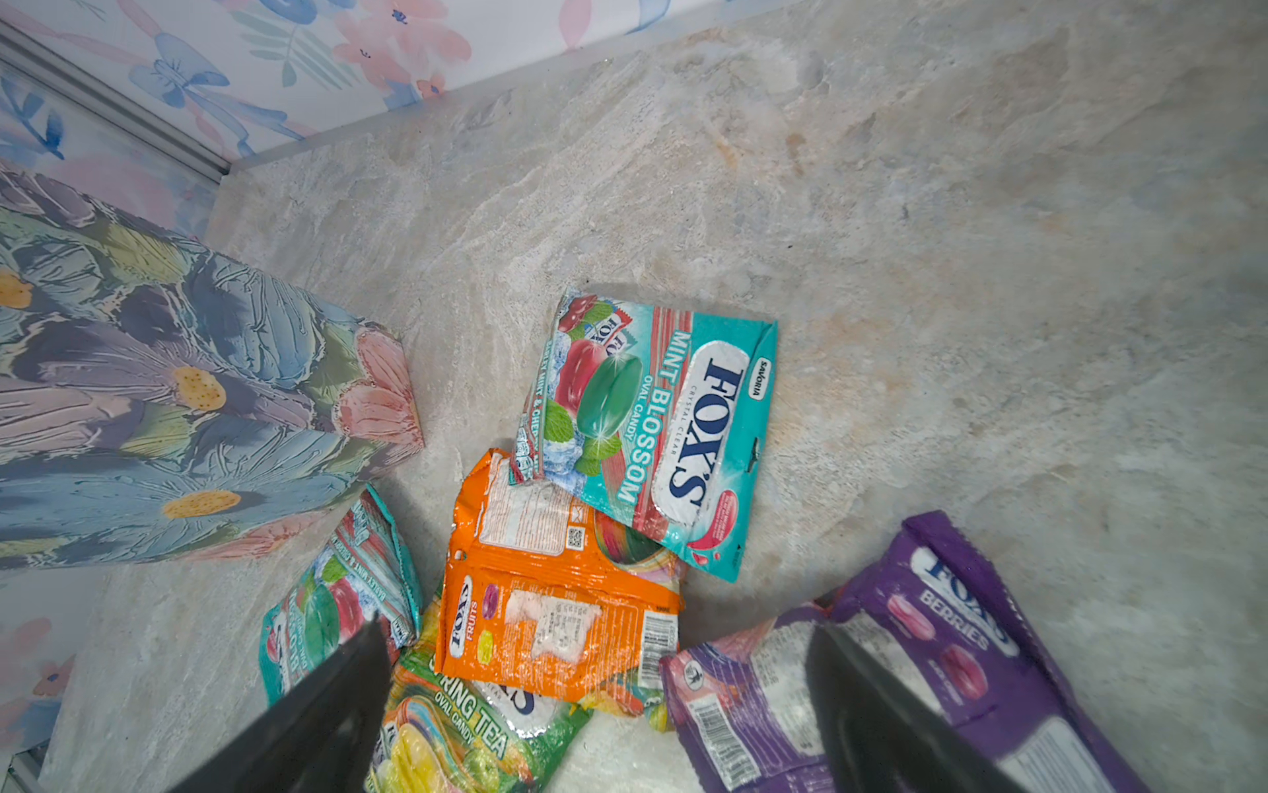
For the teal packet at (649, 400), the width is five inches.
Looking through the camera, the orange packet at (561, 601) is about ten inches away.
